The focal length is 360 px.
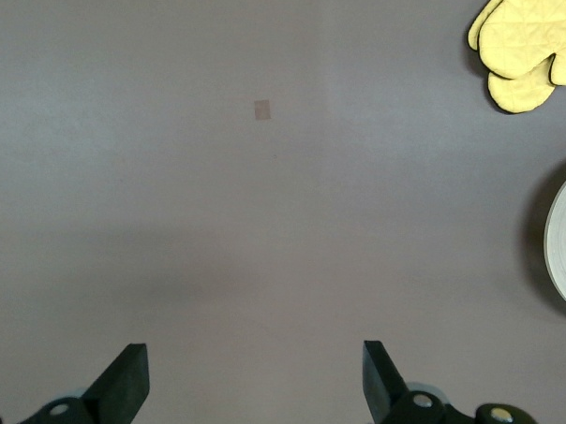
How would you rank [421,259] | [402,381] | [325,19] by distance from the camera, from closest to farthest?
[402,381] → [325,19] → [421,259]

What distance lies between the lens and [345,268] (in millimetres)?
592

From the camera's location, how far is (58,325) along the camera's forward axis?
1.977ft

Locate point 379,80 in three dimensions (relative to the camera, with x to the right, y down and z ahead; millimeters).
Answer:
(148, -203, 558)

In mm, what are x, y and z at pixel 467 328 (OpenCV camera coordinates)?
(308, 194, 605)

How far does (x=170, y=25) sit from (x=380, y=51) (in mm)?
323

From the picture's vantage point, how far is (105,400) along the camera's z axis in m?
0.11

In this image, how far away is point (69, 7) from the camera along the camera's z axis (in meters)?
0.54

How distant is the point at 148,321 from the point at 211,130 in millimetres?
332

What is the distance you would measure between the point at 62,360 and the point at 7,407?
13.1 cm

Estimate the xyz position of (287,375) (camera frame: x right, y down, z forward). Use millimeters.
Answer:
(7, 278, 614)

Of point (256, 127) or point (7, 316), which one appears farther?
point (7, 316)

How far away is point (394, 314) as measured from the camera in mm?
602

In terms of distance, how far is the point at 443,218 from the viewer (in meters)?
0.58

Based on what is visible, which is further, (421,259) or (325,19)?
(421,259)

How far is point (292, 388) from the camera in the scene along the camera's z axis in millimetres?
617

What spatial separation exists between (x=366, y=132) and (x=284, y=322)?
1.101 ft

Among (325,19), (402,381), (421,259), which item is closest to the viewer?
(402,381)

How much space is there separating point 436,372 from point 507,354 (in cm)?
12.4

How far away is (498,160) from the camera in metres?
0.57

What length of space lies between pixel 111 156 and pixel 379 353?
54.9 centimetres

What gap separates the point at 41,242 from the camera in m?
0.59

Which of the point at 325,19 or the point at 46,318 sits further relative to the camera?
the point at 46,318
